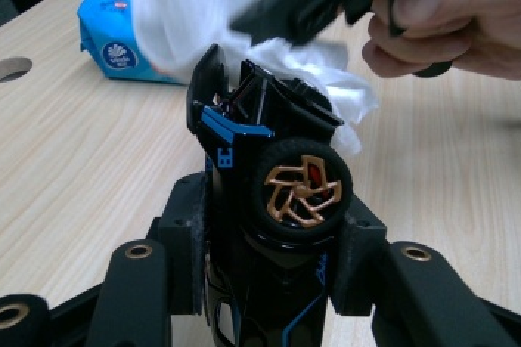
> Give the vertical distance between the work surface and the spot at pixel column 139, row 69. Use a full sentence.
Measured up from the work surface, the spot at pixel column 139, row 69 is at 19 mm.
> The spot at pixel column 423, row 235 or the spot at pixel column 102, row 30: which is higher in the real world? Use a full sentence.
The one that's higher is the spot at pixel column 102, row 30.
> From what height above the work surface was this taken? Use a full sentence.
The camera is 193 mm above the work surface.
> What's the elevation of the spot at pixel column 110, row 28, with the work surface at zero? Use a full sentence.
The spot at pixel column 110, row 28 is 55 mm above the work surface.
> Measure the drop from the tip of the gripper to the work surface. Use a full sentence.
To bring its tips level with the work surface, the hand must descend 99 mm.
